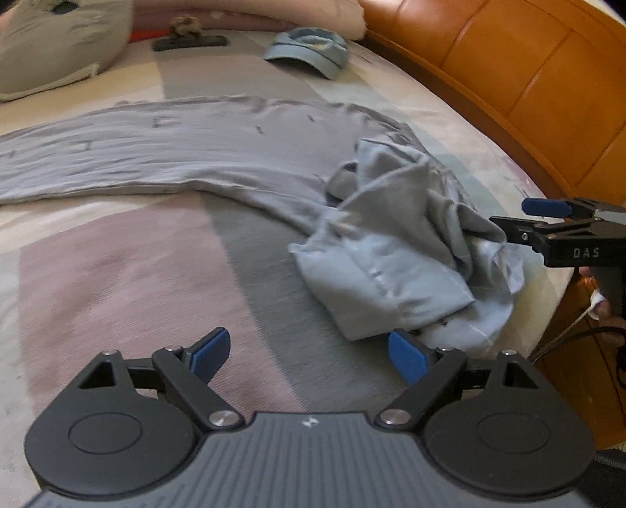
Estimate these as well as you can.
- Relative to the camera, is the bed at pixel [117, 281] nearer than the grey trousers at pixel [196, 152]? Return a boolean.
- true
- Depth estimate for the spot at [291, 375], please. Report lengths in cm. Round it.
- 17 cm
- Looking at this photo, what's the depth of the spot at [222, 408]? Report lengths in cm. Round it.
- 6 cm
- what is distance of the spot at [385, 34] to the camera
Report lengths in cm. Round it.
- 76 cm
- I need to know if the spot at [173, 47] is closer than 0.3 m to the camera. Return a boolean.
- false
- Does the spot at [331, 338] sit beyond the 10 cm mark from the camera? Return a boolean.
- true
